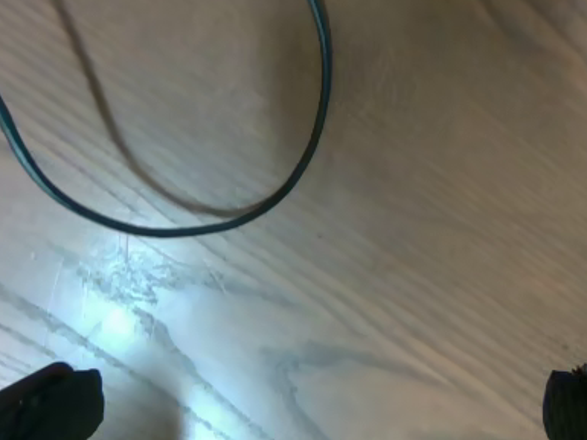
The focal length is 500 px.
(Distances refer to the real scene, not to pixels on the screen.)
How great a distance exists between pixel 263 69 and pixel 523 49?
138 mm

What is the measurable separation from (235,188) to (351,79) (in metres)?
0.081

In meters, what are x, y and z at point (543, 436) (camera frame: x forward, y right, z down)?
(0.293, 0.154, 0.133)

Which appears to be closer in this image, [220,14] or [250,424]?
[220,14]

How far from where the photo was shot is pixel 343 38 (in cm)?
24.8

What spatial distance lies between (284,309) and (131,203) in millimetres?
97

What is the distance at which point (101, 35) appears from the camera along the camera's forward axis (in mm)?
242

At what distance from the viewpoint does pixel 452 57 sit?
0.253 metres

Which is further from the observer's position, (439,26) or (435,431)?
(435,431)

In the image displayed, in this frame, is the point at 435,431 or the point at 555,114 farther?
the point at 435,431

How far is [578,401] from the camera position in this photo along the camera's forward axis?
0.290 feet

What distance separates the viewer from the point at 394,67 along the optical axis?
25.2 centimetres

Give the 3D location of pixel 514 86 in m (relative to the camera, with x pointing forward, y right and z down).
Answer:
(0.257, 0.119, -0.072)

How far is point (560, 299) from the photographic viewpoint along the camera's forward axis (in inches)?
10.96

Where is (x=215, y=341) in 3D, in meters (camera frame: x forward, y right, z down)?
(0.271, -0.041, 0.066)

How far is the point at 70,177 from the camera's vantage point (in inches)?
9.95

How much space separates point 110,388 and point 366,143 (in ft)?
0.621

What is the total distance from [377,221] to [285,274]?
5.7 cm

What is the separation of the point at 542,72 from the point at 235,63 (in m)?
0.162

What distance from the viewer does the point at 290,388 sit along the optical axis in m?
0.278

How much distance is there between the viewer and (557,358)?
285mm
